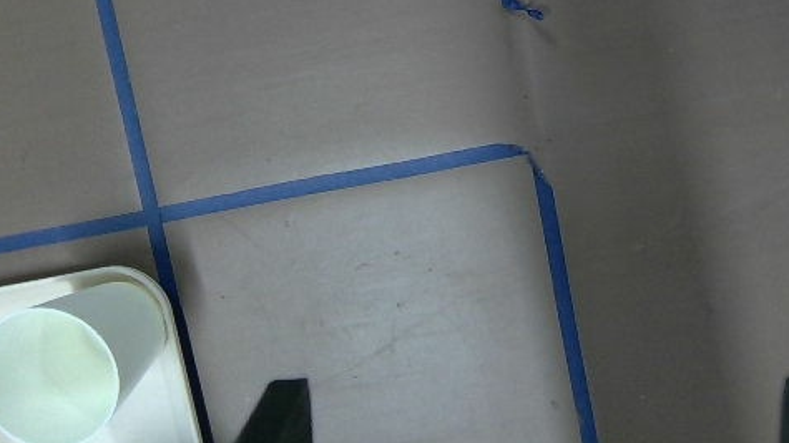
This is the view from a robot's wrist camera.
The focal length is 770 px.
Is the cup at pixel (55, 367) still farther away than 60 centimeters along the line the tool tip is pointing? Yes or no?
No.
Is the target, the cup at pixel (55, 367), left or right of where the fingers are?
The answer is left.
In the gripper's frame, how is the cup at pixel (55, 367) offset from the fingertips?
Go 26.6 centimeters to the left, 11.6 centimeters down and 27.2 centimeters forward.
